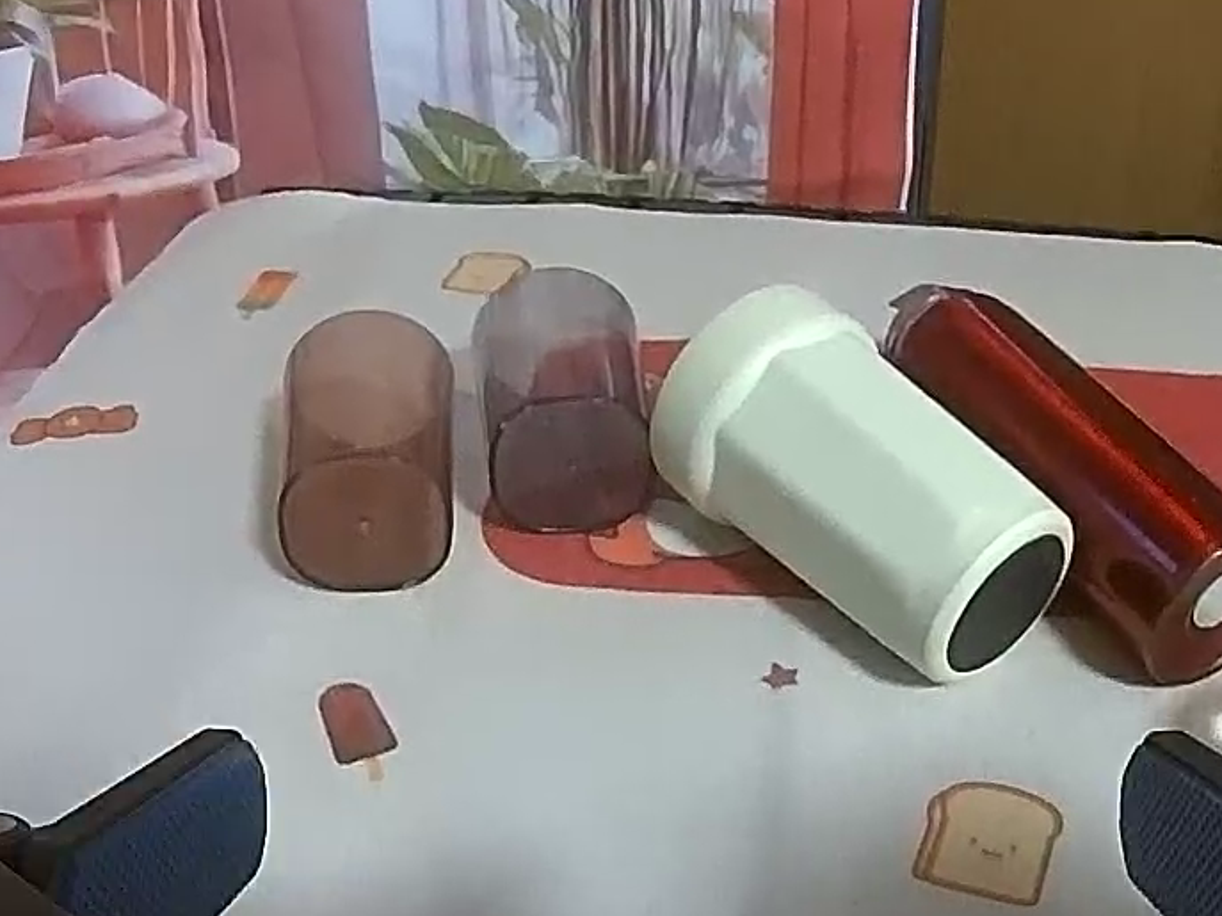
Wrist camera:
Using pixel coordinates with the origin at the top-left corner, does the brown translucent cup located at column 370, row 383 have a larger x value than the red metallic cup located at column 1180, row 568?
No.
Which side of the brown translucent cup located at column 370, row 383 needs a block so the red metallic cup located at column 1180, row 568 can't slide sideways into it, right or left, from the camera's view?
Right.
